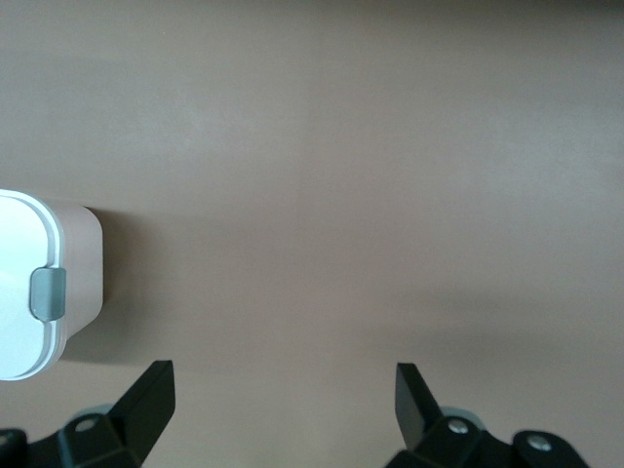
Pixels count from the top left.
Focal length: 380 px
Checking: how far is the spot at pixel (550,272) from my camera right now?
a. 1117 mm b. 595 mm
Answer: b
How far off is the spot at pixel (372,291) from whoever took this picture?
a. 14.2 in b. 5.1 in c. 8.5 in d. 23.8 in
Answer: d
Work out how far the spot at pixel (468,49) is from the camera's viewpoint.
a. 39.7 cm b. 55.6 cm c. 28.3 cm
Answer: b
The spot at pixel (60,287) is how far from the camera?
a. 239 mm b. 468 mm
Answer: b
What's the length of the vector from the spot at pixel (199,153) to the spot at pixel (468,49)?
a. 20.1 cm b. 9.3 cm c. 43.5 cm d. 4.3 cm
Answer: c
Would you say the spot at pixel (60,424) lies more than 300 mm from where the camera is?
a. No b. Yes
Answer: b
